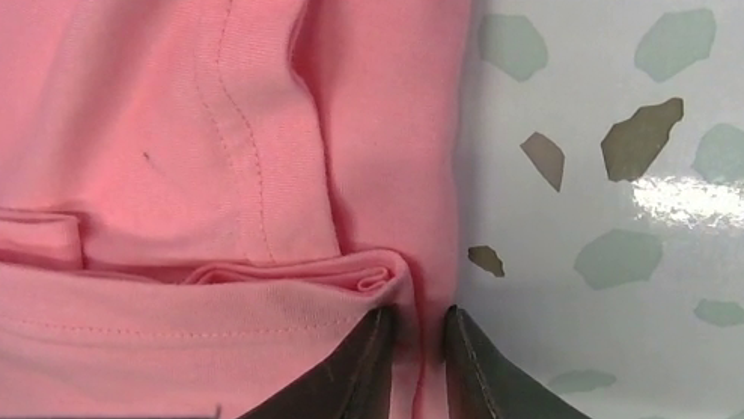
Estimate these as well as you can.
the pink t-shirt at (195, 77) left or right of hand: left
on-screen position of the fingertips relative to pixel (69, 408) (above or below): above
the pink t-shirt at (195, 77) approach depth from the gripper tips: 0.03 metres
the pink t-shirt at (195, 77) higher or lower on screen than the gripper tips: higher
